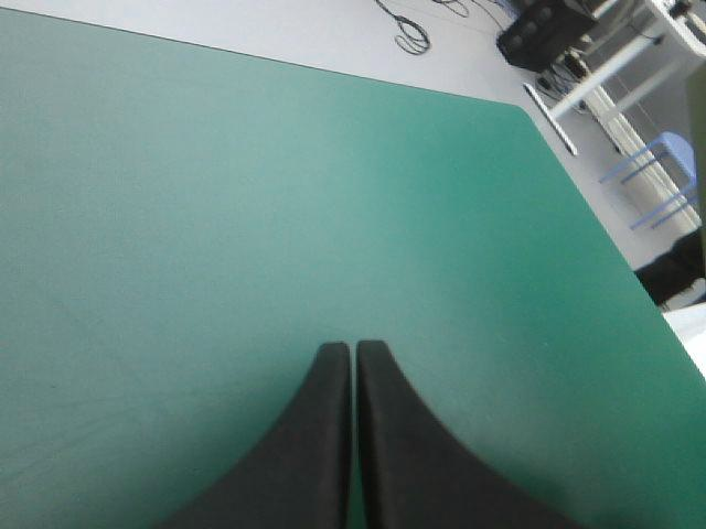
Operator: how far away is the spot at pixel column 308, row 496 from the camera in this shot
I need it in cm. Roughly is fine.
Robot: 6
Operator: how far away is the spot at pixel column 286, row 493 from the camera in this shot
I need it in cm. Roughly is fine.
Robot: 7
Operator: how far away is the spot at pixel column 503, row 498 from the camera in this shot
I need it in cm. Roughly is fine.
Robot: 6
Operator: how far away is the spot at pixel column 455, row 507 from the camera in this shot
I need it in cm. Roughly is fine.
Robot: 6
